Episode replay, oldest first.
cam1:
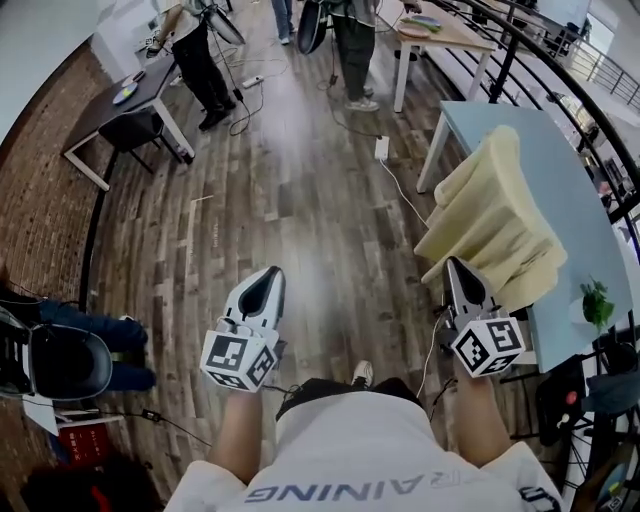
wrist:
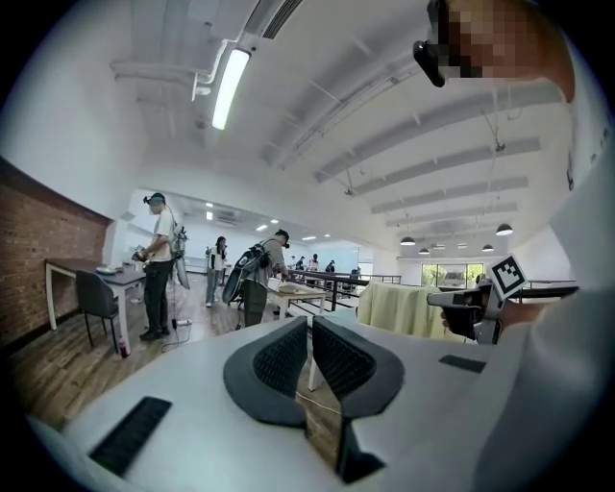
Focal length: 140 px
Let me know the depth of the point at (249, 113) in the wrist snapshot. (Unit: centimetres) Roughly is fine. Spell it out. one hundred eighty-eight centimetres
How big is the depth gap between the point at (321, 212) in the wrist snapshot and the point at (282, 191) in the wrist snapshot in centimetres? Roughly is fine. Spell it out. seventy-four centimetres
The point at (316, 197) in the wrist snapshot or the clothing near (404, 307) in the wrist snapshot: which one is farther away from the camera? the point at (316, 197) in the wrist snapshot
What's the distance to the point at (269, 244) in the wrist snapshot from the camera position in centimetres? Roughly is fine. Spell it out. one hundred eighty-one centimetres
